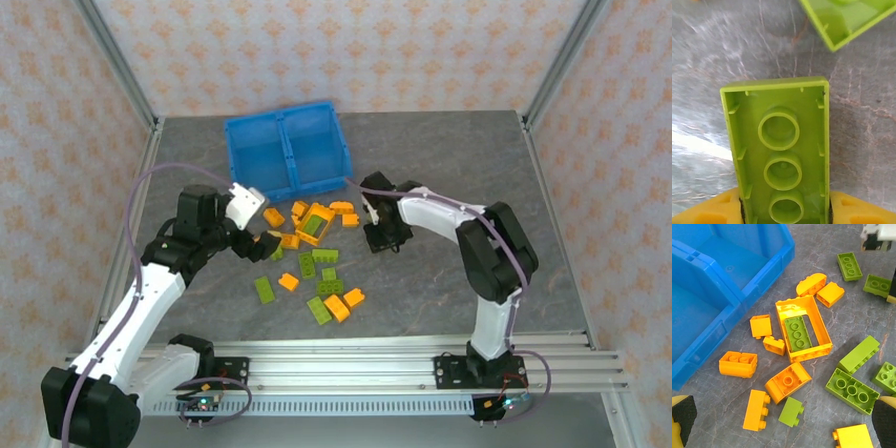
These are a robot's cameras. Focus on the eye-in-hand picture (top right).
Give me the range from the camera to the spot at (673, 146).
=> 10.0 centimeters
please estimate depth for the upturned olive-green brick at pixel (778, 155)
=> 7.5 centimeters
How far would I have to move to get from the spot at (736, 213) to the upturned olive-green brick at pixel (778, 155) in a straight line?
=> 2.3 centimeters
